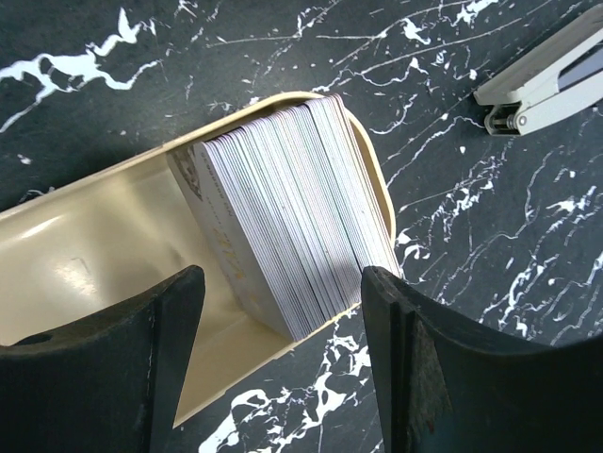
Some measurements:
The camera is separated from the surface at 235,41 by 17.7 cm.
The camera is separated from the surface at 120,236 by 16.5 cm.
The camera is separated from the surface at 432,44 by 22.4 cm.
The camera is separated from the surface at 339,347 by 22.9 cm.
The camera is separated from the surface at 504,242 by 27.8 cm.
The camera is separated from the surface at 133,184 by 16.4 cm.
